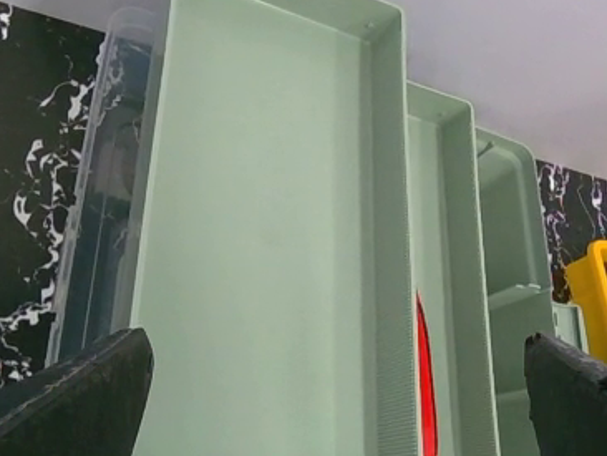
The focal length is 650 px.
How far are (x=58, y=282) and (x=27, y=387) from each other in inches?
17.65

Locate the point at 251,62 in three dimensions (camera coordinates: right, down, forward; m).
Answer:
(-0.034, -0.111, 0.442)

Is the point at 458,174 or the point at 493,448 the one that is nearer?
the point at 493,448

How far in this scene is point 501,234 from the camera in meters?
0.681

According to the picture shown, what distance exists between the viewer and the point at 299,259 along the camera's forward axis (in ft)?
1.329

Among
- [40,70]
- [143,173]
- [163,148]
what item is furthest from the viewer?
[40,70]

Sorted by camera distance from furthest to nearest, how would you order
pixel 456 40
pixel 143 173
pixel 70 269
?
1. pixel 456 40
2. pixel 70 269
3. pixel 143 173

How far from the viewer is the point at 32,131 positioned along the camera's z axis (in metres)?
0.563

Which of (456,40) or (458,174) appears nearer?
(458,174)

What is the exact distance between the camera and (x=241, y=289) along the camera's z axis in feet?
1.244

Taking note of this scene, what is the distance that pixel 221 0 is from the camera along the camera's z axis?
0.450 m

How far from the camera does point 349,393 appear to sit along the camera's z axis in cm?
38.8

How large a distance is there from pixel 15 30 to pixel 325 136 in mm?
323

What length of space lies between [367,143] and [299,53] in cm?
8.0

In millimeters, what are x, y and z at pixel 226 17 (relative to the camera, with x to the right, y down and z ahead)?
(-51, -142, 446)

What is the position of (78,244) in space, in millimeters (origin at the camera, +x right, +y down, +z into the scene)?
(-185, 14, 545)

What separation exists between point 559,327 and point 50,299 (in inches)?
18.41

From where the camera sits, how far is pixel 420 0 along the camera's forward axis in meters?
0.586

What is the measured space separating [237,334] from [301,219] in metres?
0.088

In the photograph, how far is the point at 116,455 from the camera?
12.9cm

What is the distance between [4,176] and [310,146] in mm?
266

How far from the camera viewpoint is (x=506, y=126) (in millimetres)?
790

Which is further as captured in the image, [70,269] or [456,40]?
[456,40]
